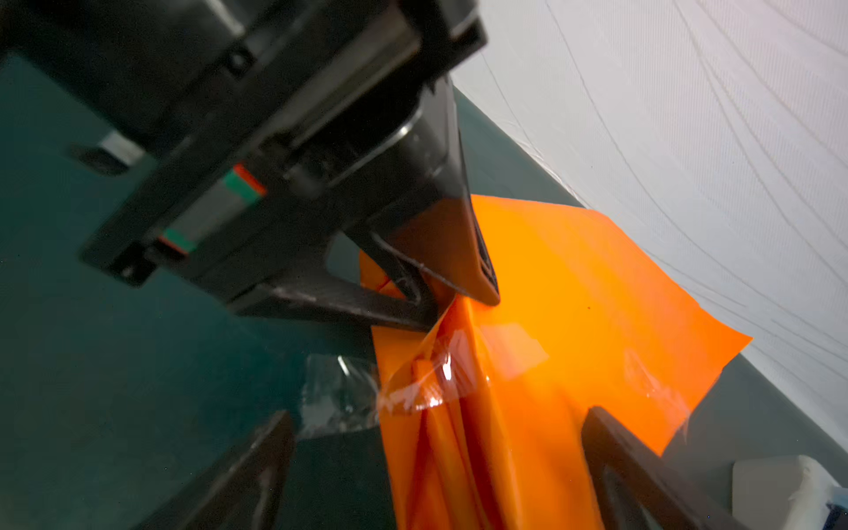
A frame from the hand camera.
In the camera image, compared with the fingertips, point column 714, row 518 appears lower.
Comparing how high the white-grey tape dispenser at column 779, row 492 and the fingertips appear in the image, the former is lower.
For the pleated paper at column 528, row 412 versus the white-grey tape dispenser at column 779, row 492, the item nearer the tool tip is the pleated paper.
